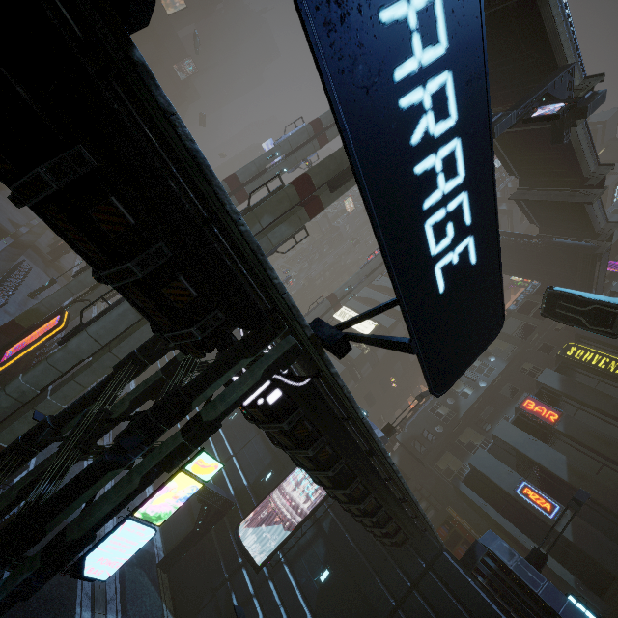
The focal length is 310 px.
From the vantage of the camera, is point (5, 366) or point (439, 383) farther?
point (5, 366)

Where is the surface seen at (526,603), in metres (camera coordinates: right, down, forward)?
(8.07, 10.90, 11.45)

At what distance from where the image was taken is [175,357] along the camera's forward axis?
8.41 meters

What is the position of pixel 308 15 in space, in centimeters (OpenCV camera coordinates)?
(0, -213, 225)

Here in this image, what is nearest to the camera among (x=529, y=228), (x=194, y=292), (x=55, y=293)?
(x=194, y=292)

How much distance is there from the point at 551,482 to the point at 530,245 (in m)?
21.1

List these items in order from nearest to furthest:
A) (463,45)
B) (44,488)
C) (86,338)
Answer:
(463,45) < (44,488) < (86,338)

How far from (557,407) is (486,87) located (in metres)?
28.3

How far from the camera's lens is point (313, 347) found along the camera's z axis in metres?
5.85

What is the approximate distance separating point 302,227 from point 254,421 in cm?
1223

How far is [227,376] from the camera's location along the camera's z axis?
6.16 m

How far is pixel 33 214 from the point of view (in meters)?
52.0

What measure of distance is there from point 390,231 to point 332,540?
54.6ft

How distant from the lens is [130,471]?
19.9ft

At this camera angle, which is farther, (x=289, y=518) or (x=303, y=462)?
(x=289, y=518)

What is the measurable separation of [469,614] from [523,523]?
11.7 metres

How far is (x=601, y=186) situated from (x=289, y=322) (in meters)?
26.7

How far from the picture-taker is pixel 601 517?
61.2ft

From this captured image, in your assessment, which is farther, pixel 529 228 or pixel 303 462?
pixel 529 228

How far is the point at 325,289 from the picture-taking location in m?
67.1

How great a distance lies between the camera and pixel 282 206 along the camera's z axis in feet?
51.6

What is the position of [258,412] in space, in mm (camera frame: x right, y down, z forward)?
(-1109, 2270, 6758)

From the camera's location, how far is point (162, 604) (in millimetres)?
15422
